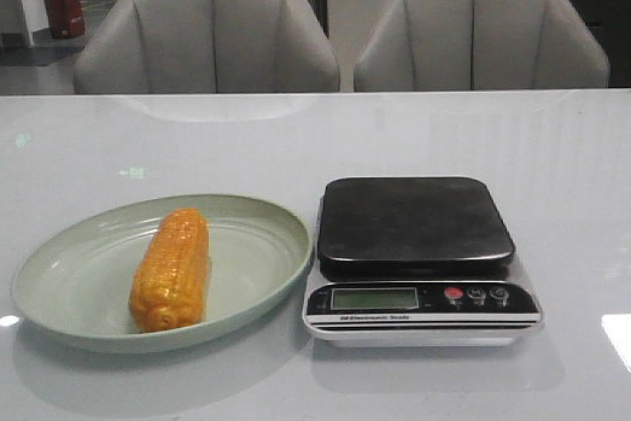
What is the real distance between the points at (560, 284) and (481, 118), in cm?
43.1
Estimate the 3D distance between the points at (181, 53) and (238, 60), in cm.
11.3
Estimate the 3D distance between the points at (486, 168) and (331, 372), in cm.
36.1
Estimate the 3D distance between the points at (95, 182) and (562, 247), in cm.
47.4
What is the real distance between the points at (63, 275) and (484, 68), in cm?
96.2
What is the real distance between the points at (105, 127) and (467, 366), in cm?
65.8
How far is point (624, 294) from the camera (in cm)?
42.5
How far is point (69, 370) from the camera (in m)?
0.353
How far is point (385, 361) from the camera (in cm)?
36.2
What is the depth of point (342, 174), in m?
0.650
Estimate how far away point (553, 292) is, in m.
0.429
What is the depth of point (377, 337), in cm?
34.3
